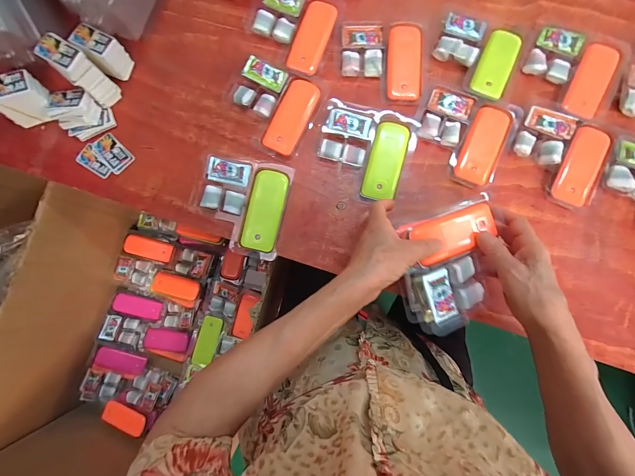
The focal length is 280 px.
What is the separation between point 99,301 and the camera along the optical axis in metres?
0.62

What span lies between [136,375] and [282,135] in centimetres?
64.7

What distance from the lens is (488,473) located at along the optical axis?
0.21 metres

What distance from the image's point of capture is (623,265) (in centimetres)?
36.4

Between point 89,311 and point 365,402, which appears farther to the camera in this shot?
point 89,311

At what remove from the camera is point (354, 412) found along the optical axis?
22.9 cm

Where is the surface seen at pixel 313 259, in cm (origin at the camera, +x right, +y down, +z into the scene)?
(-0.5, 2.8, 36.8)

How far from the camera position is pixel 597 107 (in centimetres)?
37.9

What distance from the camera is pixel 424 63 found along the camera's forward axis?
0.39 meters

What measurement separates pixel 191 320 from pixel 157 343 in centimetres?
10.7

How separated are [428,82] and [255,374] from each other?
0.42m

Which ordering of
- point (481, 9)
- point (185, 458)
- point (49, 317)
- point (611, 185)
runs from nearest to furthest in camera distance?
point (185, 458), point (611, 185), point (481, 9), point (49, 317)

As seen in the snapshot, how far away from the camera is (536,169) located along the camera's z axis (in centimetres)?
37.9

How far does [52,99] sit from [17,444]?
0.60 metres

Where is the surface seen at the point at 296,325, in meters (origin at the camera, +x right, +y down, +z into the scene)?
(-0.018, 0.077, 0.248)

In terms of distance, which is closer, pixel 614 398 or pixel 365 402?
pixel 365 402

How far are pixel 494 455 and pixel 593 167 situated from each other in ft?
1.22

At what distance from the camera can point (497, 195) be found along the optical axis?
0.38 metres

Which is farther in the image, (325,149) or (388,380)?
(325,149)

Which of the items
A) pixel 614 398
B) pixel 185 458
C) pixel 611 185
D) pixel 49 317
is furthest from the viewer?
pixel 614 398

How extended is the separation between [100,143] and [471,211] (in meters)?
0.50

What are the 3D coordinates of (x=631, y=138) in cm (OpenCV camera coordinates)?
(41.8, -13.3, 37.2)

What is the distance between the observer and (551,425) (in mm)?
296
